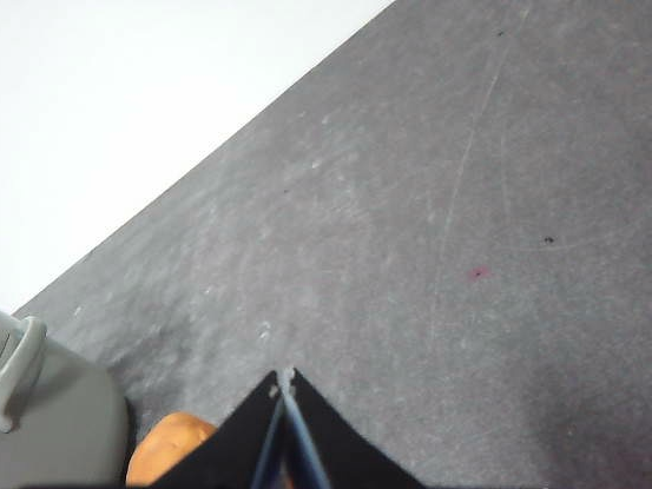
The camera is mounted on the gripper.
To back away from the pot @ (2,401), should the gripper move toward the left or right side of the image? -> right
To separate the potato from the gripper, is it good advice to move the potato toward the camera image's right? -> no
